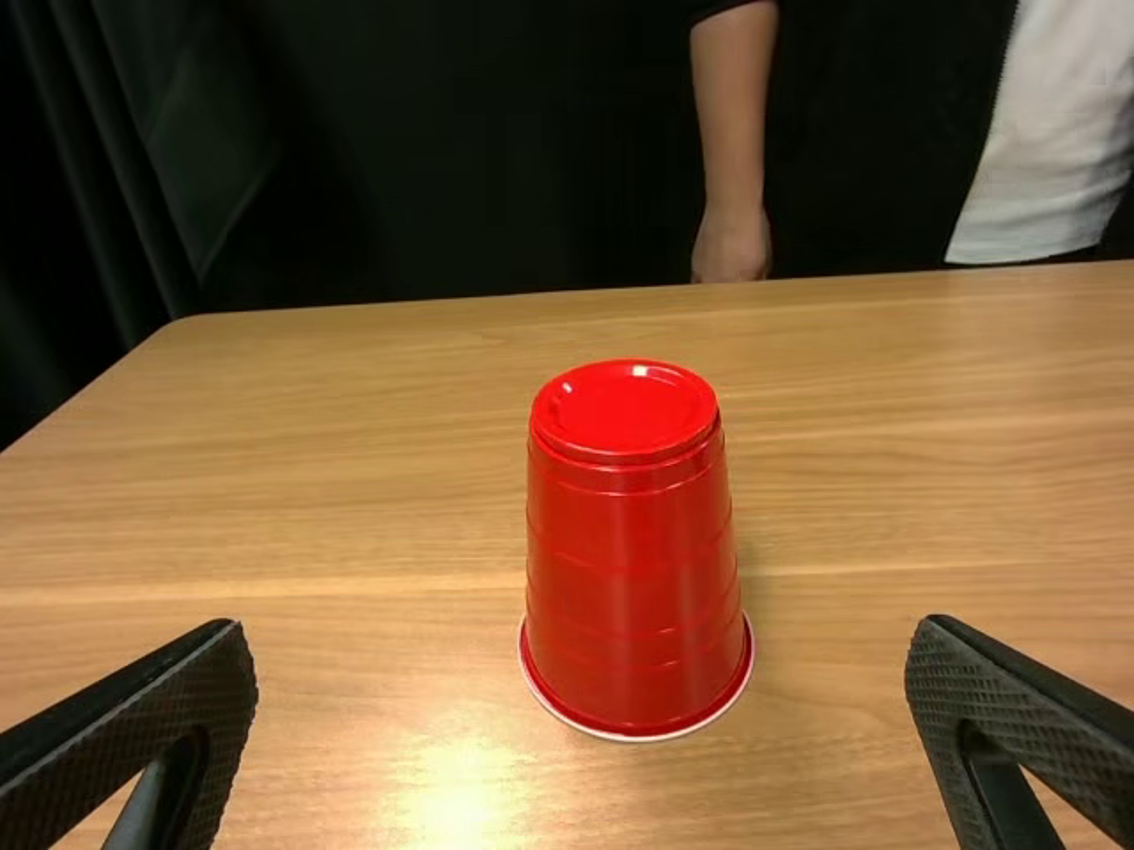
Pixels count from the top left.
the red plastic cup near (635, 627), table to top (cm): 11.2
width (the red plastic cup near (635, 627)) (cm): 7.1
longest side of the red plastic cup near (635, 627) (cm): 13.6
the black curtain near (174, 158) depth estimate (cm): 63.5
